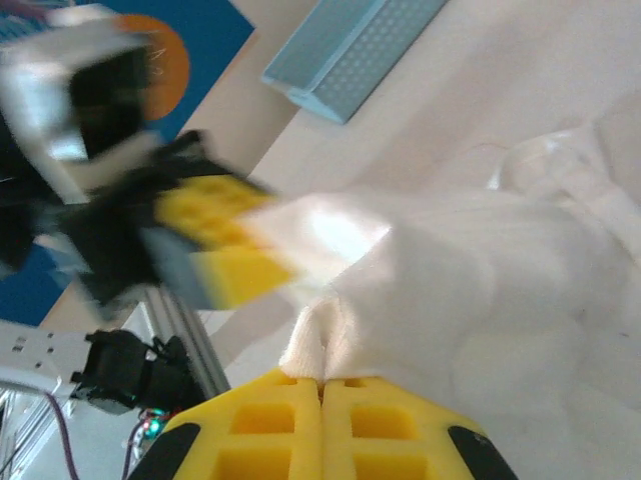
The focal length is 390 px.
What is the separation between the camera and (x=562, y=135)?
1.167 ft

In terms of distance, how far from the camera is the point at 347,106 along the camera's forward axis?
587 millimetres

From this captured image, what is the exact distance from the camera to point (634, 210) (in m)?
0.286

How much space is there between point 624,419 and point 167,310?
644 millimetres

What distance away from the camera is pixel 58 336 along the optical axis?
44.1 centimetres

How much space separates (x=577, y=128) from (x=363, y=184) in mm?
240

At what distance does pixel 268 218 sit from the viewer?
161 mm

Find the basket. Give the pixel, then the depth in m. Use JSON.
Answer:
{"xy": [350, 50], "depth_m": 0.545}

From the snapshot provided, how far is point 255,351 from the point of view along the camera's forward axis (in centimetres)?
49.3

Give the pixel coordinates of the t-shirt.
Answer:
[481, 290]

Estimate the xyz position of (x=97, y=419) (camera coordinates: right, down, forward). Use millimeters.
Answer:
(-381, 310, 673)

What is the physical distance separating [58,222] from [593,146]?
1.260ft

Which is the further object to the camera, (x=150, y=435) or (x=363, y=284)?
(x=150, y=435)

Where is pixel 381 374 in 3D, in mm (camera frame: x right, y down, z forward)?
(14, 29, 85)

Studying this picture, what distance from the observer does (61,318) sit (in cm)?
73.4

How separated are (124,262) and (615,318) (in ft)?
1.005

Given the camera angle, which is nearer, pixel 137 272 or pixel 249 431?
pixel 249 431

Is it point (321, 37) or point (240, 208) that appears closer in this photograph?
point (240, 208)

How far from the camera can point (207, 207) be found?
0.173m
